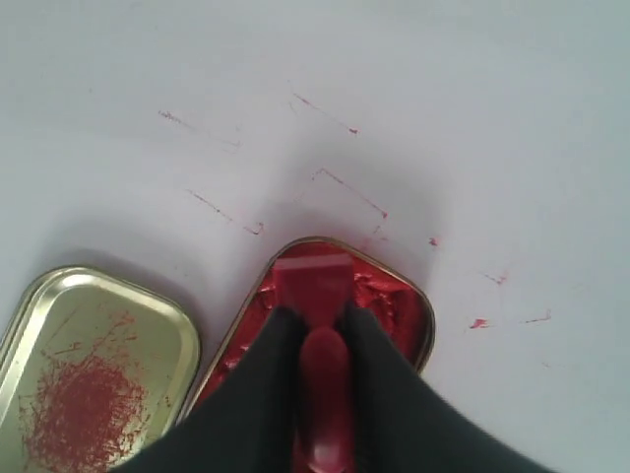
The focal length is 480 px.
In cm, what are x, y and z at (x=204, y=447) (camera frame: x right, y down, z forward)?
(-1.4, 3.1, 6.4)

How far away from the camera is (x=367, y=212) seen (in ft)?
0.784

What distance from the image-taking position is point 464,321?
0.240m

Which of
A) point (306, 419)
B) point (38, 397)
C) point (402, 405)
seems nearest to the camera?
point (402, 405)

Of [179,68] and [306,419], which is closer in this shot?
[306,419]

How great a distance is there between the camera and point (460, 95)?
0.242 metres

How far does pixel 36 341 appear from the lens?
0.230m

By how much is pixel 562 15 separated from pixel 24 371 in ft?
1.033

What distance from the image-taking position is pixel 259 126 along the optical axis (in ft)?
0.782

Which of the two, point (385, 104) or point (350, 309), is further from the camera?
point (385, 104)

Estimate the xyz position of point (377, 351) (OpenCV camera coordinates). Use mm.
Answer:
(12, 26, 93)

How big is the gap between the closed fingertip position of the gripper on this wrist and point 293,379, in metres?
0.024

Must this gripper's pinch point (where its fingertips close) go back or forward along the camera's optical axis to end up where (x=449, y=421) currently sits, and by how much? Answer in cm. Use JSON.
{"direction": "back", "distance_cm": 4.8}

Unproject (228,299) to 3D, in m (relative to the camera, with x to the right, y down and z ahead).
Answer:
(-0.041, 0.041, 0.235)

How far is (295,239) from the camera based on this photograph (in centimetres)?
23.6

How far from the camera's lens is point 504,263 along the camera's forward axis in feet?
0.791

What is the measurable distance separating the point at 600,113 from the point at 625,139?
0.018 meters

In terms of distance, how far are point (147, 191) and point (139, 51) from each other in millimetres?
69

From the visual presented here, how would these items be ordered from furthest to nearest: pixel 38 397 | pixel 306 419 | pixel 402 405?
1. pixel 38 397
2. pixel 306 419
3. pixel 402 405

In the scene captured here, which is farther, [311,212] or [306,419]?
[311,212]

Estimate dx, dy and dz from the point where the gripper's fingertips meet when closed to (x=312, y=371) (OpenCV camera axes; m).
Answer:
(-0.002, 0.000, -0.022)

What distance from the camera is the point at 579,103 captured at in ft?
0.806

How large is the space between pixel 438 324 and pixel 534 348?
0.048m

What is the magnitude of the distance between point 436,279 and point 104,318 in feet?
0.528

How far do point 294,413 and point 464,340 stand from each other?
15.8 cm

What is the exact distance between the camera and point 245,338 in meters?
0.219

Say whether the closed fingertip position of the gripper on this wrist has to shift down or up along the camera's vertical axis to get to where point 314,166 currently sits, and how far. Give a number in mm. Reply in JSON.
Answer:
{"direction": "up", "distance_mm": 56}
